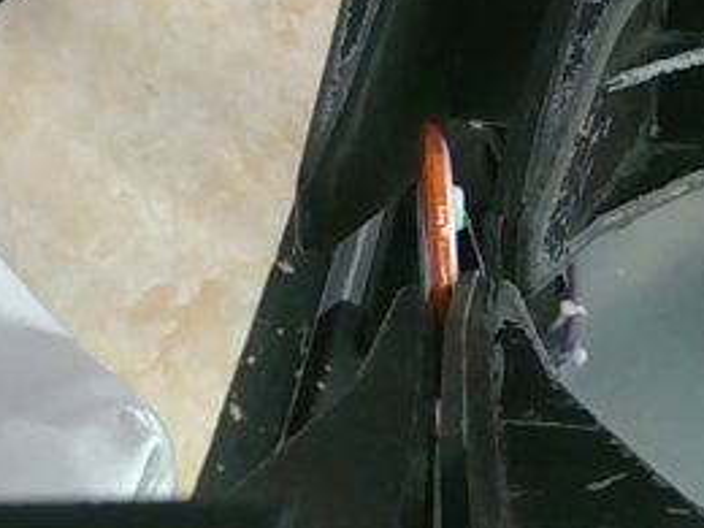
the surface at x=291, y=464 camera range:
93 mm
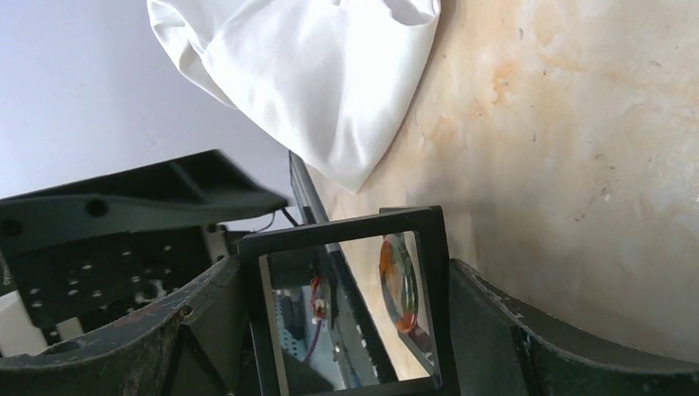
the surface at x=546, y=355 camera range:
70 mm
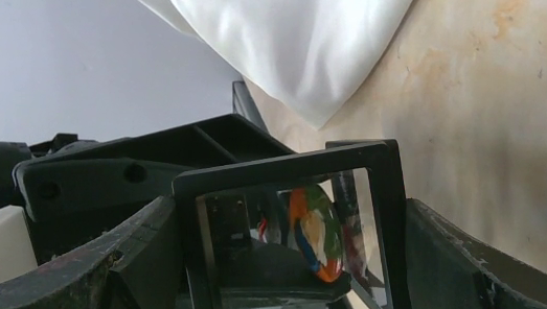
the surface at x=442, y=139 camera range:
175 mm
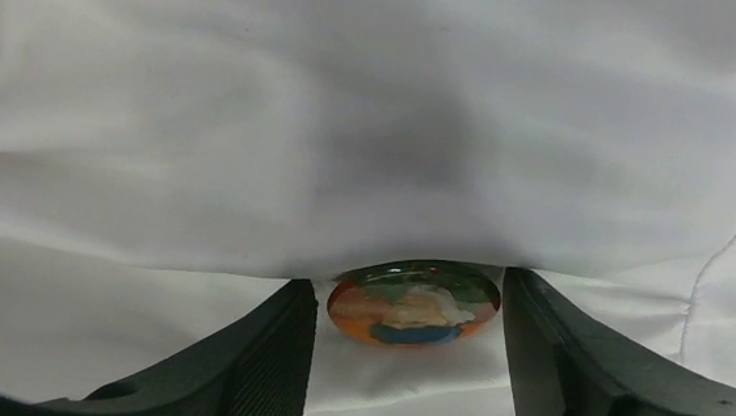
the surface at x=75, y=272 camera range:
146 mm
